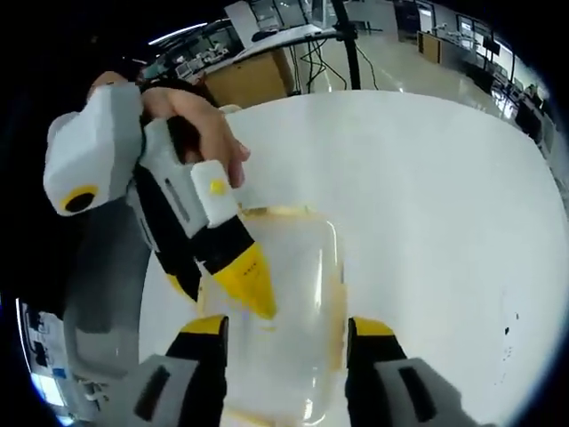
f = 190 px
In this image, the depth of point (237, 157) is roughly 115mm.
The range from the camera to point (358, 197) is 218mm.
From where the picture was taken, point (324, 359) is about 154mm away.
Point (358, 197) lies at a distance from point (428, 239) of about 103mm.
